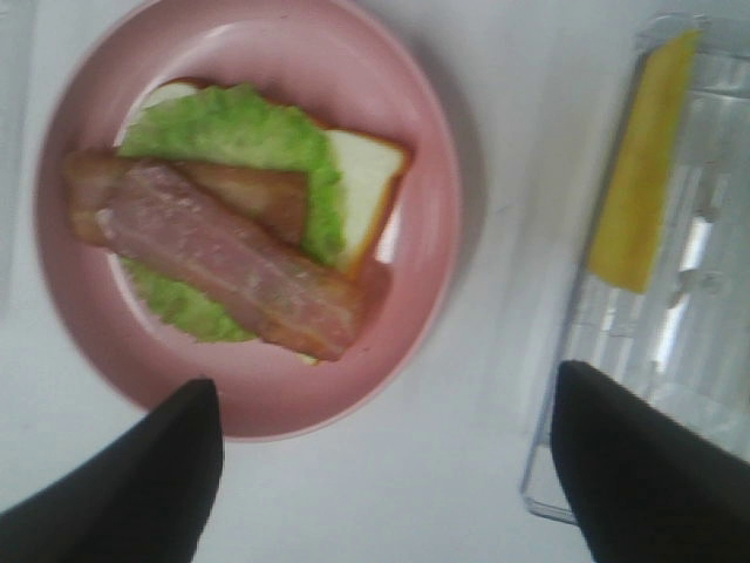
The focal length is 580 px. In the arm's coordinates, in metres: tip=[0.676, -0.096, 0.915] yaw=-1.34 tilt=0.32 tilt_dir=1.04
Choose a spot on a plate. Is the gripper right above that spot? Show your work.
Plate: at (321, 58)
Where the gripper would land: (442, 290)
Gap right in the image ≈ -0.060 m
Gap up in the image ≈ 0.100 m
Image right, in the arm's axes = (cos(yaw), sin(yaw)) = (cos(-1.34), sin(-1.34)) = (0.229, -0.973)
Image up, in the arm's axes = (-sin(yaw), cos(yaw)) = (0.973, 0.229)
Move = gap right × image right + gap up × image up = -0.060 × (0.229, -0.973) + 0.100 × (0.973, 0.229) = (0.084, 0.081) m
Goal = tip + move = (0.676, -0.096) + (0.084, 0.081) = (0.760, -0.015) m
Length of the move = √(0.084² + 0.081²) = 0.117 m
Lined up (within 0.02 m)? 0.117 ≥ 0.02, so no
